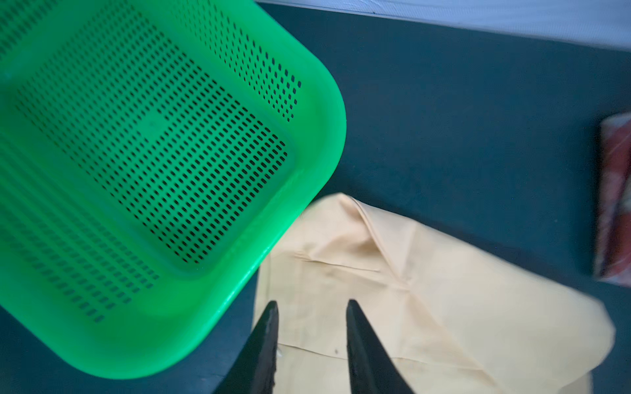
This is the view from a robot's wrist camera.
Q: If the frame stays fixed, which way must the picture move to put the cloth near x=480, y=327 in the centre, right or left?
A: Left.
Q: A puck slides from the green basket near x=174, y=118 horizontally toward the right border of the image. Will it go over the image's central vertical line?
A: Yes.
